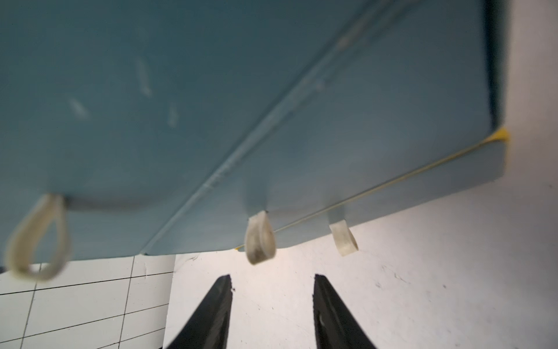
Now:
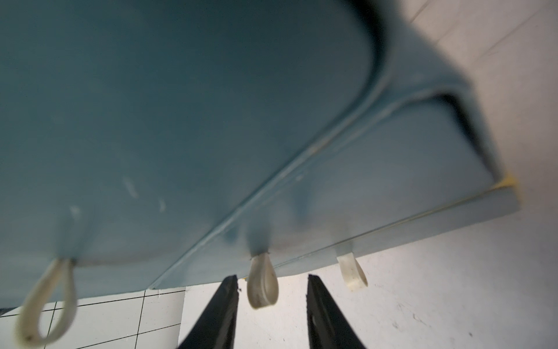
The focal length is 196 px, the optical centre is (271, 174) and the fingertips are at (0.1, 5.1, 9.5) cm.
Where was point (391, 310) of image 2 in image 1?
[374, 272]
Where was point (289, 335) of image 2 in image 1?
[277, 303]
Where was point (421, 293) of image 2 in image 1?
[403, 254]
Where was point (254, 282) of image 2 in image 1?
[252, 239]
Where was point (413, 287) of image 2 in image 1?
[396, 250]
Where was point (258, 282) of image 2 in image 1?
[256, 237]
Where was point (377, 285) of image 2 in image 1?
[363, 250]
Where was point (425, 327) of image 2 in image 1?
[404, 284]
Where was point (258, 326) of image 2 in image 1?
[247, 298]
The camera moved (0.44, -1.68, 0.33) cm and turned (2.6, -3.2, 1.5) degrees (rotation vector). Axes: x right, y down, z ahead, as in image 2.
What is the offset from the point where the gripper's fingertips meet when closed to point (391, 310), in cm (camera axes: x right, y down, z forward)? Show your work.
Match in image 1: (374, 272)
Lens distortion: small
Without the rotation = (374, 272) rotated by (-2.6, 3.2, -1.5) degrees = (394, 284)
Parallax in y = 284 − 310 = -26 px
Pixels from centre = 284 − 174 = 110 px
Depth = (focal length × move down − pixels from centre × move ahead) ÷ parallax = (196 × (-1.68) − 110 × 0.33) ÷ (-26) = (-329.28 − 36.3) ÷ (-26) = -365.58 ÷ (-26) = 14.1 cm
Right of the camera ≈ 8.7 cm
Down from the camera ≈ 9.2 cm
Offset = (right, down, depth) − fingertips = (8.7, 9.2, 14.1) − (0.1, 5.1, 9.5) = (8.6, 4.1, 4.6) cm
Would the fingertips close on that exact spot? no
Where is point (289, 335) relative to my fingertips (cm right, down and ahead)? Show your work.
Match in image 1: (277, 303)
Lens distortion: small, but non-square pixels can throw off triangulation
Estimated depth ≈ 22.1 cm
Right of the camera ≈ 2.0 cm
Down from the camera ≈ 16.9 cm
Offset = (right, down, depth) − fingertips = (2.0, 16.9, 22.1) − (0.1, 5.1, 9.5) = (1.9, 11.8, 12.6) cm
Would the fingertips close on that exact spot? no
